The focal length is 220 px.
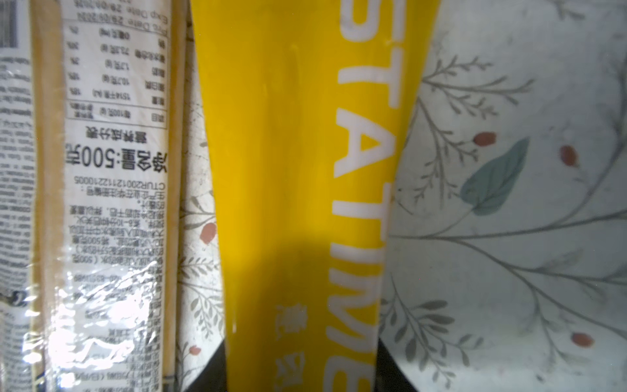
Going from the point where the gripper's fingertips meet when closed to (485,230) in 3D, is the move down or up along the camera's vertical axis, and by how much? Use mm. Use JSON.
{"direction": "up", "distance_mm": 35}

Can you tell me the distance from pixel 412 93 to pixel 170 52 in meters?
0.102

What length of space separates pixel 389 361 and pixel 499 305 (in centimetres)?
6.5

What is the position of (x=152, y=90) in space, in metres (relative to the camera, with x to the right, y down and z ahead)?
(-0.061, -0.038, 0.089)

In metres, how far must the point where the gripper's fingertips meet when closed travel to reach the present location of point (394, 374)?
0.043

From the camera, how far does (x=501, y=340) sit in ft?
0.310

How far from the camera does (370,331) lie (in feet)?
0.214

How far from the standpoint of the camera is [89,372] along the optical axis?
0.096 m

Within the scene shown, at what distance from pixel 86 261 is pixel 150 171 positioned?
0.044 meters

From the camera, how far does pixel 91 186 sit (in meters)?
0.090

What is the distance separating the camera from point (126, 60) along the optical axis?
0.281 feet

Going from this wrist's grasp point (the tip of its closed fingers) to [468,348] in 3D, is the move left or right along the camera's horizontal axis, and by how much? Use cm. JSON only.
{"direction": "right", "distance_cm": 7.5}

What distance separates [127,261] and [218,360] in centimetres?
6.1

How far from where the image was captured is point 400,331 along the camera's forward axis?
0.100 metres

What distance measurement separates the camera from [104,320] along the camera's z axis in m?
0.095

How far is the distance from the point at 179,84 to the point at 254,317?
95mm

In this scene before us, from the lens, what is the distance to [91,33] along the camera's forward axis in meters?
0.084

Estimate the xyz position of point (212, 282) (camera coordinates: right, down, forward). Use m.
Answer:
(-0.045, 0.043, 0.111)

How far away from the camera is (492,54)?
86 mm

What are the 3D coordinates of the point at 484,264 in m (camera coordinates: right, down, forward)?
(0.077, 0.029, 0.093)

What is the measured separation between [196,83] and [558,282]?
17.7cm

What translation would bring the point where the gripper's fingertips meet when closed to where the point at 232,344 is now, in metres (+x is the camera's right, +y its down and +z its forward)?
(-0.020, -0.007, -0.028)
